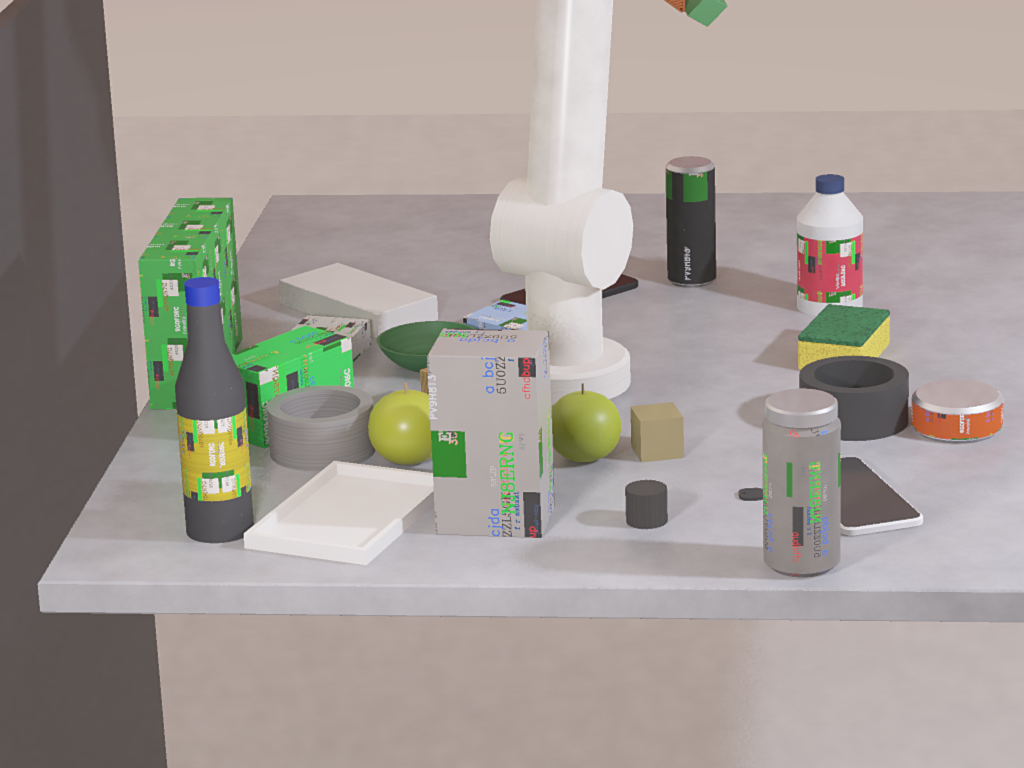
Question: Is point <542, 486> less than 5 ft out from the lens?
Answer: No

Question: distance from point <1009, 547> to the cube located at <657, 432>? Answer in feet. Just the number.
Answer: 1.2

Question: How far away from the viewer does the box located at <163, 275> sit? Answer in feet. Just the number.
Answer: 9.6

Question: what depth is the cube located at <657, 432> at
Answer in feet. Just the number.
Answer: 9.2

Question: which one closer to camera, point <765, 544> or point <929, 184>?
Answer: point <765, 544>

